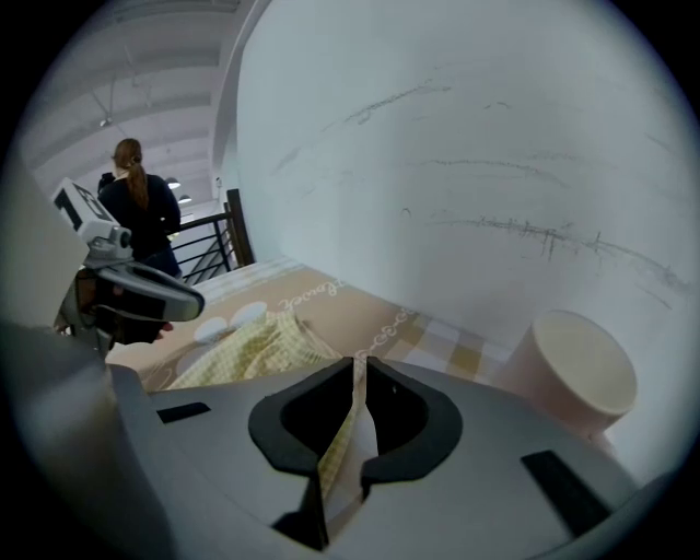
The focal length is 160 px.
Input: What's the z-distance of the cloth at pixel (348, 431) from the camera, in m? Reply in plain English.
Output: From the viewpoint of this photo, the cloth at pixel (348, 431) is 0.101 m away.
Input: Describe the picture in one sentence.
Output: A gripper with black-edged jaws is over a covered table with a yellow checked cloth and a pale pink cup beside a scuffed white wall, while a person with a ponytail stands by a railing in the background.
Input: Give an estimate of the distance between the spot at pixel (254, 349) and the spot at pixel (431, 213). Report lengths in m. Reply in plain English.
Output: The Euclidean distance from the spot at pixel (254, 349) to the spot at pixel (431, 213) measures 0.264 m.
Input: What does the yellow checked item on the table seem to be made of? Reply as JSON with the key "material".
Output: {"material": "fabric"}
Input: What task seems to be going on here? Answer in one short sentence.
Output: It looks like you are handling a yellow checked cloth on a table.
